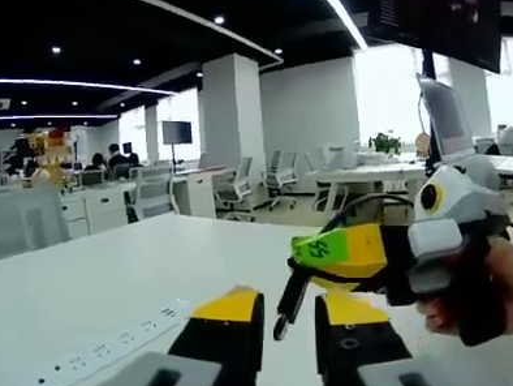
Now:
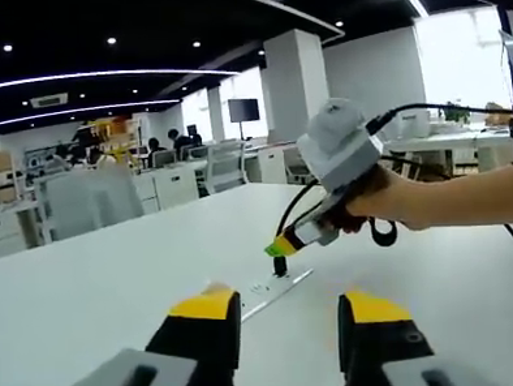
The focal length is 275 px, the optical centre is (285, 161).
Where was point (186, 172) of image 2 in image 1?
[116, 194]
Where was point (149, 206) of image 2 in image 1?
[76, 229]
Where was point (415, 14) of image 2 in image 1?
[355, 46]
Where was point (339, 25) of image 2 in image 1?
[278, 52]
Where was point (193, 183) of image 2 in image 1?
[122, 205]
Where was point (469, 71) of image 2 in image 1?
[404, 102]
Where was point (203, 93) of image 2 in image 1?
[141, 111]
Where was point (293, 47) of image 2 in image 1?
[231, 71]
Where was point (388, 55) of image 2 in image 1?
[324, 85]
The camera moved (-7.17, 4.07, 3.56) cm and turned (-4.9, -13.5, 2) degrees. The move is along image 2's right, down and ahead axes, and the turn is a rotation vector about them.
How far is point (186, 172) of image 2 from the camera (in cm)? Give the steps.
Same point in image 1: (116, 194)
Lens distortion: too large to triangulate
Depth by eye ≈ 229.9 cm
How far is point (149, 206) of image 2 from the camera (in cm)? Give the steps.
Same point in image 1: (76, 229)
Lens distortion: too large to triangulate
Depth by eye ≈ 200.0 cm
